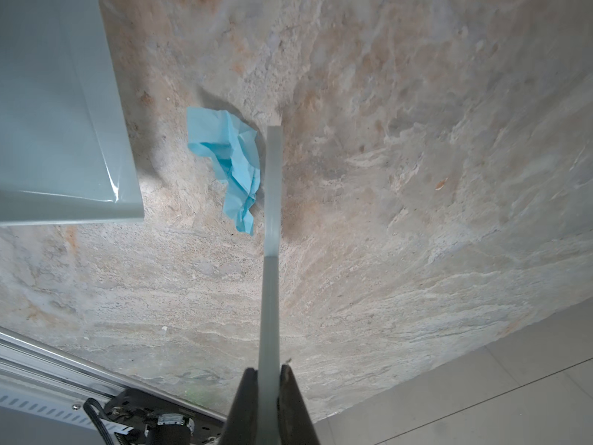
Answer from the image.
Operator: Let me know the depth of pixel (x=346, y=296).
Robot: About 11.6 in.
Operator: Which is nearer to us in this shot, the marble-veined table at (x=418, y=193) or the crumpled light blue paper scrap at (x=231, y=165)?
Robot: The crumpled light blue paper scrap.
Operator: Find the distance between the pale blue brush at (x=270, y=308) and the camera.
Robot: About 3.8 in.
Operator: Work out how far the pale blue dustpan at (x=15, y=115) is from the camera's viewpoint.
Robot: About 5.1 in.
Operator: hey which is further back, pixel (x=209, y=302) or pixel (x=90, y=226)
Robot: Pixel (x=209, y=302).
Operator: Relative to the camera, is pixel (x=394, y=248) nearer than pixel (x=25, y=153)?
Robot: No.
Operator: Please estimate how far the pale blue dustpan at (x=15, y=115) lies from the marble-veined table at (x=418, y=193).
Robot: About 11.7 in.
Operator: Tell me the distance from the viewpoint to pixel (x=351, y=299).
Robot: About 11.8 in.
